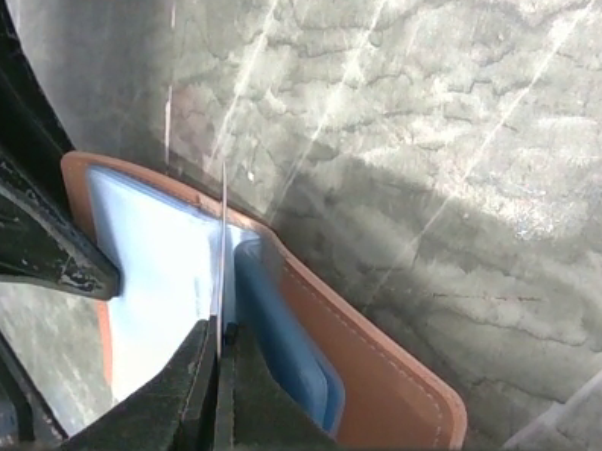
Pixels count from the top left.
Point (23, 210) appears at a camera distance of 20 cm.
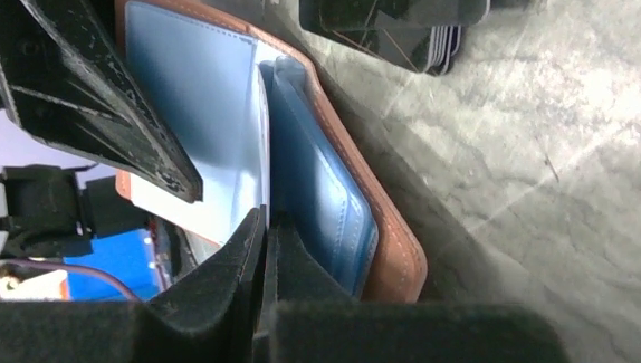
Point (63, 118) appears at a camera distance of 19 cm.
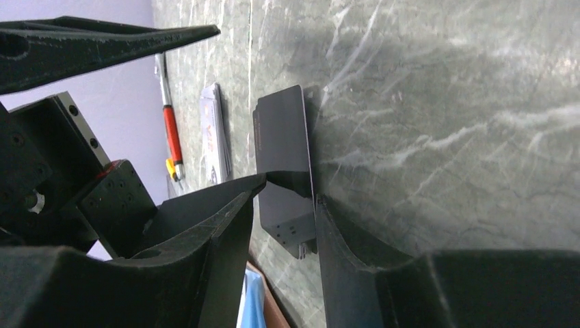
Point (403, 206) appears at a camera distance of 11 cm.
